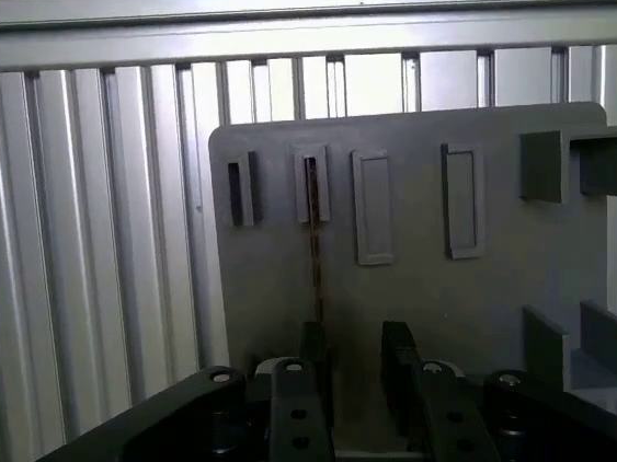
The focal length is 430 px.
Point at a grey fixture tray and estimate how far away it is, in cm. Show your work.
Location: (440, 243)
Opposite edges: (224, 292), (605, 266)
Size in the image = √((605 − 224)² + (292 − 266)²) = 382 px
Real size ≈ 20.4 cm
Depth = focal length × real size ÷ size in the image = 430 × 20.4 ÷ 382 = 23.0 cm
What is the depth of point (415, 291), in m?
0.23
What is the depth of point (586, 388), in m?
0.20
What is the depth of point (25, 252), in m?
0.23
